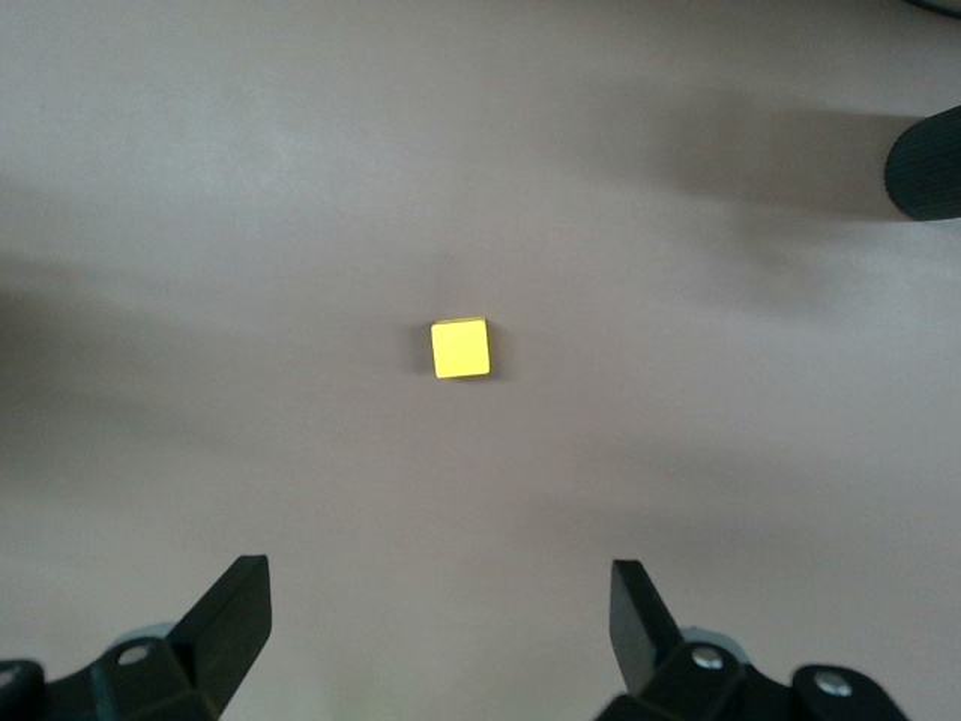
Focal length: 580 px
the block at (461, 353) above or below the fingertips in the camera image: above
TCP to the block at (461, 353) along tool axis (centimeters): 37.8
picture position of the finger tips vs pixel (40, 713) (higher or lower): higher
